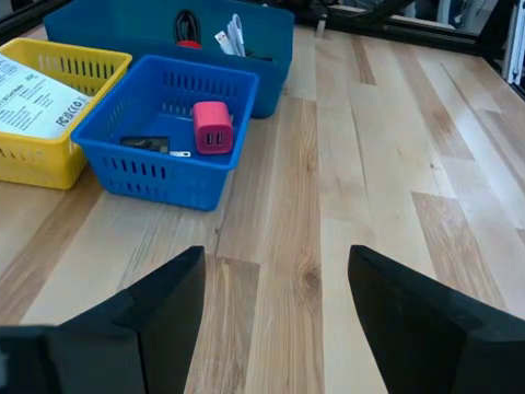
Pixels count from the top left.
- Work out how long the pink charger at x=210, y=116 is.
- 46 mm
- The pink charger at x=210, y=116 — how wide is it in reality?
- 32 mm
